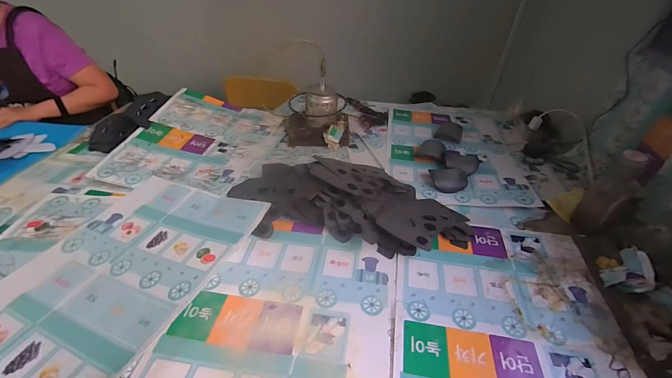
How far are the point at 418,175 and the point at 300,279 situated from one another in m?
0.464

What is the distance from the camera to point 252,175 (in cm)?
85.1

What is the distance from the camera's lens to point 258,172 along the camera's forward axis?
2.784 ft

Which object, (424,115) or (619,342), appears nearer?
(619,342)

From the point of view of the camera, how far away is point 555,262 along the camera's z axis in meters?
0.655

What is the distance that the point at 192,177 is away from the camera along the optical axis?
0.853 m

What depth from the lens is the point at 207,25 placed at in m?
2.240

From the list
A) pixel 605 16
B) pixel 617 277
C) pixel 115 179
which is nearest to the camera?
pixel 617 277

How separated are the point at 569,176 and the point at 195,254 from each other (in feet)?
3.561

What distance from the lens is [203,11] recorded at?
86.43 inches

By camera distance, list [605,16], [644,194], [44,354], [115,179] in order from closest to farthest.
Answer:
[44,354] → [644,194] → [115,179] → [605,16]

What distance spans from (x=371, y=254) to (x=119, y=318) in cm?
46.9

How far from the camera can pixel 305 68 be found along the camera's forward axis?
2.140m

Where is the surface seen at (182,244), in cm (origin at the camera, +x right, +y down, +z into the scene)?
(-32.5, 11.8, 65.4)

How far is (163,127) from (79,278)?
0.553 m

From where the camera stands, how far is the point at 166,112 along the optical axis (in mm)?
1054

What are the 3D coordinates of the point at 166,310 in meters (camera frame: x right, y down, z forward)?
(-0.292, 0.209, 0.533)

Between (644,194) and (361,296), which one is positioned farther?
(644,194)

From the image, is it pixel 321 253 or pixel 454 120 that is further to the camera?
pixel 454 120

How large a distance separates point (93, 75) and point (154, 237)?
932 millimetres

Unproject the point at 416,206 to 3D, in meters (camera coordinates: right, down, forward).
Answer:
(0.191, 0.041, 0.723)

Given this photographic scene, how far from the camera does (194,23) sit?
227.7 cm

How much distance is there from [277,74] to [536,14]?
159.7cm
